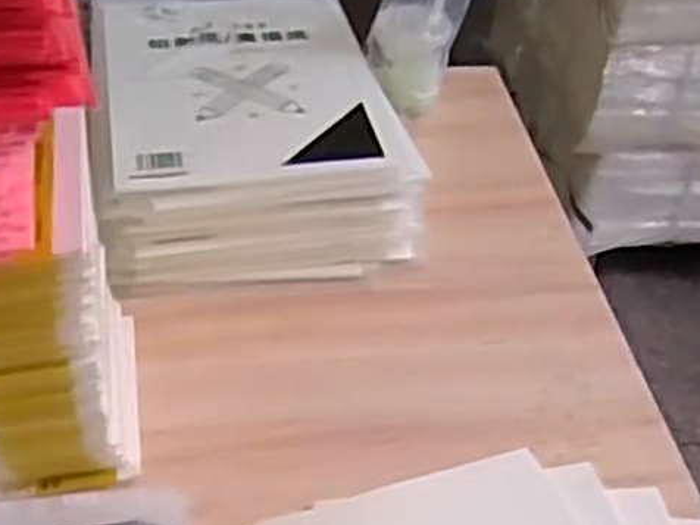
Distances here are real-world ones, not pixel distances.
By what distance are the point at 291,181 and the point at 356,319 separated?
157mm

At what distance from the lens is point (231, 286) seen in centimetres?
103.0

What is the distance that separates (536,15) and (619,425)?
162.5cm

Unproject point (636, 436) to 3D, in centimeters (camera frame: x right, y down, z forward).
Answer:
(25.3, 15.3, 86.8)

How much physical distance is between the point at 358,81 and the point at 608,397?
46.8 cm

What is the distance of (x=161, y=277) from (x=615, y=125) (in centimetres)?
125.2

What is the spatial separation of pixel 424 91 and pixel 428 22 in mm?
91

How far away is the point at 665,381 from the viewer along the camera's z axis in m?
2.001

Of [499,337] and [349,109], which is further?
[349,109]

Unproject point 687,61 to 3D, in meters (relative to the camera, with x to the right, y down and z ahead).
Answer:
(0.654, -0.390, 1.914)

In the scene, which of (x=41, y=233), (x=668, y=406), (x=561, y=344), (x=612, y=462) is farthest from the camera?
(x=668, y=406)

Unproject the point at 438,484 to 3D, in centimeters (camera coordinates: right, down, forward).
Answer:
(7.3, 18.2, 80.3)

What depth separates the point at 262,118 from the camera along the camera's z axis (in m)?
1.065

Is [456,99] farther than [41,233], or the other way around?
[456,99]

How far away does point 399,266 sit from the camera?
3.437ft

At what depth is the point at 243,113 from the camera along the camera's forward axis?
1070 mm

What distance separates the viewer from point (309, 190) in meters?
1.003

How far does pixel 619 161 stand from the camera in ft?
6.635

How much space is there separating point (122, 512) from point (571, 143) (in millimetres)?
1524

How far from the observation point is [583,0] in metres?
2.018

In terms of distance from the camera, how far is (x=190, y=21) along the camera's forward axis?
4.045ft

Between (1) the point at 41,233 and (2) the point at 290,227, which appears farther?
(2) the point at 290,227

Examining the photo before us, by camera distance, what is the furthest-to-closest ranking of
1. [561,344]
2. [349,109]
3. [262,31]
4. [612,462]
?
[262,31] → [349,109] → [561,344] → [612,462]
